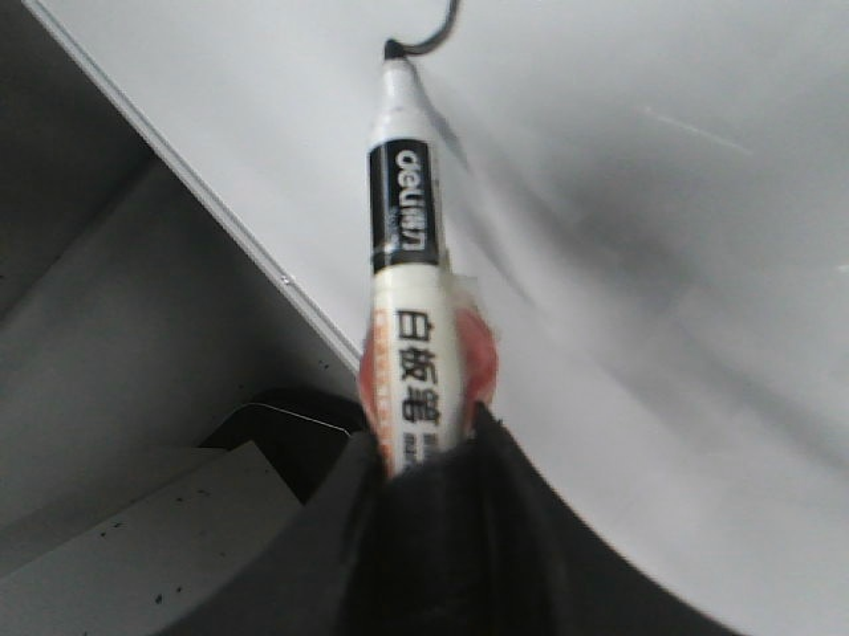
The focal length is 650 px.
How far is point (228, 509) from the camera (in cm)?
73.3
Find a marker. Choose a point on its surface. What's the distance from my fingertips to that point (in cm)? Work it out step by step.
Where the fingertips would meet: at (436, 481), depth ~ 11.7 cm
Marker: at (419, 376), depth ~ 11.7 cm
Ahead = object depth - fingertip depth = 11.7 - 11.7 = 0.0 cm
Right of the fingertips ~ -0.3 cm
Down from the fingertips ~ -1.9 cm
Distance = sqrt(ahead**2 + right**2 + down**2) = sqrt(0.0**2 + (-0.3)**2 + (-1.9)**2) = 1.9 cm
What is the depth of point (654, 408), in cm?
17.0
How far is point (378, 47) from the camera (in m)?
0.172
